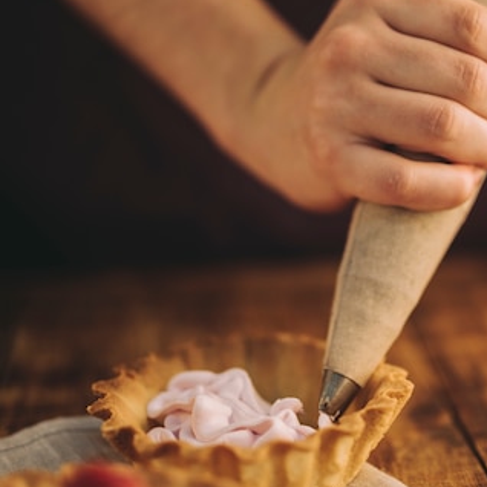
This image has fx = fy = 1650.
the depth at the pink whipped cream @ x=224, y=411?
59.7 centimeters
